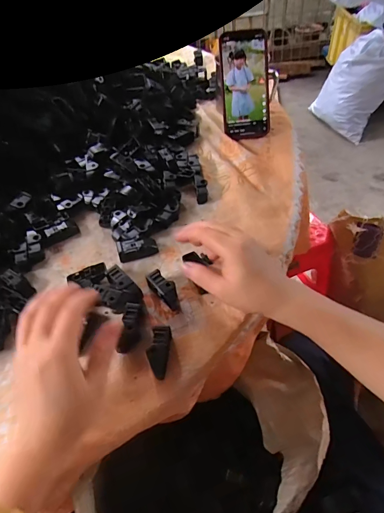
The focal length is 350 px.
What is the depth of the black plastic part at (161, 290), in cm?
38.9
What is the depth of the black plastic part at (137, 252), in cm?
43.8
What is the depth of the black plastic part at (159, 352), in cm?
34.5
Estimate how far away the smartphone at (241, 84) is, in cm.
55.4
